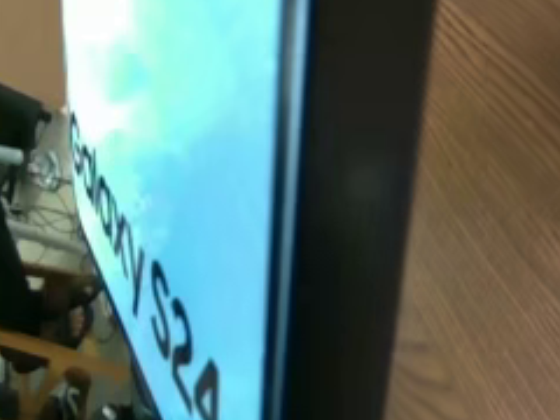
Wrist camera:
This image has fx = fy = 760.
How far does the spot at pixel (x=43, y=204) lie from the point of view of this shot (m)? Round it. Around 3.4 m.
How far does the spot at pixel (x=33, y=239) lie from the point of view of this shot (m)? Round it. Around 3.0 m.
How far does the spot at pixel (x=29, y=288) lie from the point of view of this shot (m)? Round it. Around 2.1 m.
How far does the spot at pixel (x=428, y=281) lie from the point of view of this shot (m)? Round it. Around 0.5 m.
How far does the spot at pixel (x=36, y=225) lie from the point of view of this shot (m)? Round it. Around 3.2 m.
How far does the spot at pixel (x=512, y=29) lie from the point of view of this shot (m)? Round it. Around 0.5 m.
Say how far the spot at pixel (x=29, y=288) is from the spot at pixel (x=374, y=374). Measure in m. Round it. Around 2.1 m.
